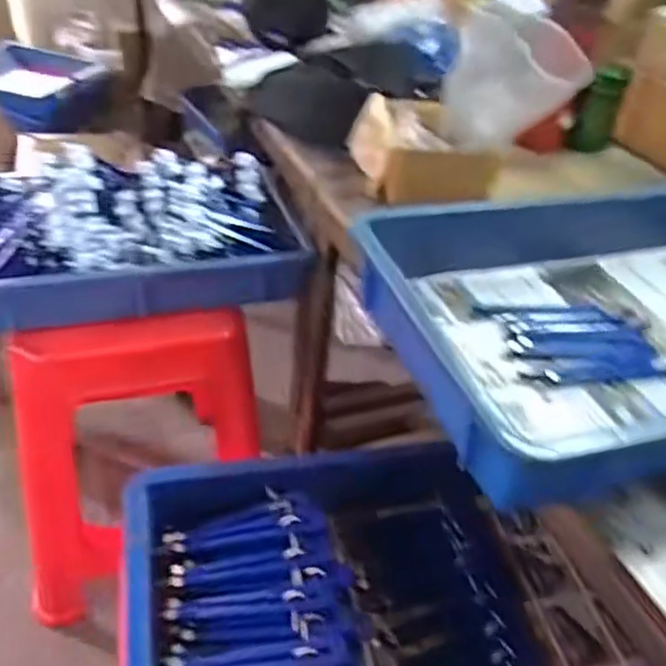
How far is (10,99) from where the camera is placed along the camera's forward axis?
215.9 cm

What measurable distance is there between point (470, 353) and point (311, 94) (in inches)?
23.18

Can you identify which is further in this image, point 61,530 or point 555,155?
point 555,155

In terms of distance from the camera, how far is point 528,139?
1.067 metres

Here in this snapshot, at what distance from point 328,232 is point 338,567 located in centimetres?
44.4

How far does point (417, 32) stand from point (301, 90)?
0.315m

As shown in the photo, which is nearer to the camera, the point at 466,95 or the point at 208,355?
the point at 466,95

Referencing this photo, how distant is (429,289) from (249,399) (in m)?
0.364

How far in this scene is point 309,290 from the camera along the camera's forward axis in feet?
2.891

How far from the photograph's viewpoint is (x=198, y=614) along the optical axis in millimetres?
485

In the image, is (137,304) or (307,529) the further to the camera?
(137,304)

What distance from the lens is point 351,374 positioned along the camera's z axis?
1.440 m

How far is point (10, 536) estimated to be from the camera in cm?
111.4

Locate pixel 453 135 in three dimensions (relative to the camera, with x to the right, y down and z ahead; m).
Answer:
(0.143, -0.236, 0.792)

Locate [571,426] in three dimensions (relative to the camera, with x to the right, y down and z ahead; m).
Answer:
(0.177, 0.070, 0.499)

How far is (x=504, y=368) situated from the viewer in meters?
0.540

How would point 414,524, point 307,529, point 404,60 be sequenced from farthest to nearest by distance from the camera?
1. point 404,60
2. point 414,524
3. point 307,529

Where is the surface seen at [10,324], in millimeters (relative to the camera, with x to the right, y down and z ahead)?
(-378, -10, 769)

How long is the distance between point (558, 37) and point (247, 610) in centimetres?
64.0

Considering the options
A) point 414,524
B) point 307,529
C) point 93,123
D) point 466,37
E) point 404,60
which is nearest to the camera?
point 307,529

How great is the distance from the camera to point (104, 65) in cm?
230.3

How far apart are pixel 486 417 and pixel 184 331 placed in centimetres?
52.4

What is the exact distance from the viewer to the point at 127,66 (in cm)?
249.9
